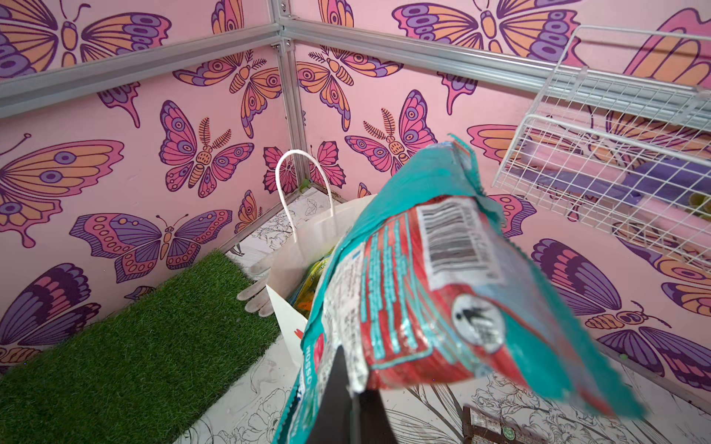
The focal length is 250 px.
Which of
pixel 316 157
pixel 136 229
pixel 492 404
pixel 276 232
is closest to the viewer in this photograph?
pixel 492 404

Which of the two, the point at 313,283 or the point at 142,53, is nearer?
the point at 313,283

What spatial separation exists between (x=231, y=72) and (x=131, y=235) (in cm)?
37.1

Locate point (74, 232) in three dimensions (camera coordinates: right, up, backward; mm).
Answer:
(-469, -26, -428)

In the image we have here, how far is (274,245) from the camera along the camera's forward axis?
2.103 feet

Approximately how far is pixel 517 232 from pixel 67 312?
2.860ft

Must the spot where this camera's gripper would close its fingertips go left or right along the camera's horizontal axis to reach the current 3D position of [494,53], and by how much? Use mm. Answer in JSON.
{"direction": "right", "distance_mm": 210}

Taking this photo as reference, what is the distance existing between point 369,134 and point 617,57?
1.308ft

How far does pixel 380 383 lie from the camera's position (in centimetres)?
6.7

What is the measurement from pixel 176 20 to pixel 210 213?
368 millimetres

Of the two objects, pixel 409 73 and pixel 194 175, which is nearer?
pixel 409 73

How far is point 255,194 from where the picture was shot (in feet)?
2.361

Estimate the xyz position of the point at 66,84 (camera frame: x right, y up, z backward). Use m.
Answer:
(-0.385, 0.169, -0.341)

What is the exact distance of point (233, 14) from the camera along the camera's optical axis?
48.9 centimetres

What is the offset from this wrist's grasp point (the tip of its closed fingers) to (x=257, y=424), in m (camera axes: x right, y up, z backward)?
(-0.145, -0.263, -0.307)

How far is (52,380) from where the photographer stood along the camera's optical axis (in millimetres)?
426

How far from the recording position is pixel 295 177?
82.6cm

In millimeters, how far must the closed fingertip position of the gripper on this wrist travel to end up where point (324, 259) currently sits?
278

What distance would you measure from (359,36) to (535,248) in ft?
1.643

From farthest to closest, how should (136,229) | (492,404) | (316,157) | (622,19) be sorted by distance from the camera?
1. (316,157)
2. (136,229)
3. (492,404)
4. (622,19)

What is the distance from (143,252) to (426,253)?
65.5 cm

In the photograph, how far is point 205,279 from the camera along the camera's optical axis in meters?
0.563

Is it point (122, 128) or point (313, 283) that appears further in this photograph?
point (122, 128)

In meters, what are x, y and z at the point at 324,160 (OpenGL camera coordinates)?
(-0.071, 0.155, -0.747)

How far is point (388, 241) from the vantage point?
0.081 metres

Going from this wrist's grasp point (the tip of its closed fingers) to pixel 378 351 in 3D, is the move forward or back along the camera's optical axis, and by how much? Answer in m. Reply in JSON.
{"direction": "back", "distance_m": 0.027}

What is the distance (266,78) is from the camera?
0.599 m
